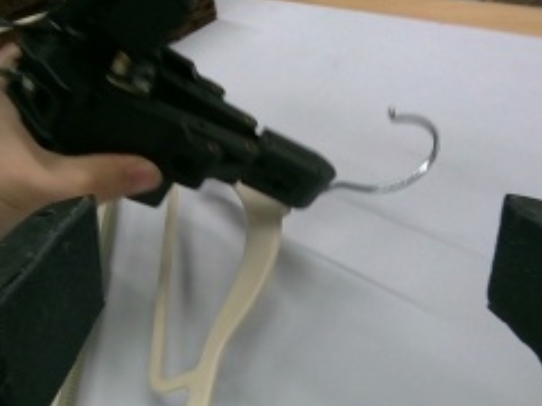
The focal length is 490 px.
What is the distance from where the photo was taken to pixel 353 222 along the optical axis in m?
0.284

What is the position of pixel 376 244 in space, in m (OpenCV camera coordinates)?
(0.057, 0.023, 0.269)

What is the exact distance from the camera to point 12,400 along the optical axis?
66mm

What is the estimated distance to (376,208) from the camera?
28.9cm

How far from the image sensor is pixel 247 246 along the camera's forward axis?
0.266 meters

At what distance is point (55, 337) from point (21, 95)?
13.6 centimetres

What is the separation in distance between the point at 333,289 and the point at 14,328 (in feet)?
0.656

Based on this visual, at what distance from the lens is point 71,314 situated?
83mm

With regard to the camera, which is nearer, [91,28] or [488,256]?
[91,28]

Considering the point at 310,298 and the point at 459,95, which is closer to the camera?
the point at 310,298

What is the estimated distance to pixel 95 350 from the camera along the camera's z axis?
24.9 cm

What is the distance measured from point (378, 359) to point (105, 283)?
0.517 feet

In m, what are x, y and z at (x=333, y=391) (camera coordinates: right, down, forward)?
(0.026, 0.081, 0.215)

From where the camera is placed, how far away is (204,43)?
496mm

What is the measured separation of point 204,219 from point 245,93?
148mm

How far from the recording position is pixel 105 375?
23.7cm

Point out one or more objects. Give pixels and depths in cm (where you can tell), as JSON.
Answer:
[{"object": "hanger", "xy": [245, 280]}, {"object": "hook", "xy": [425, 165], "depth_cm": 30.8}]

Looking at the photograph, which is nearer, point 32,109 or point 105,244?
point 32,109
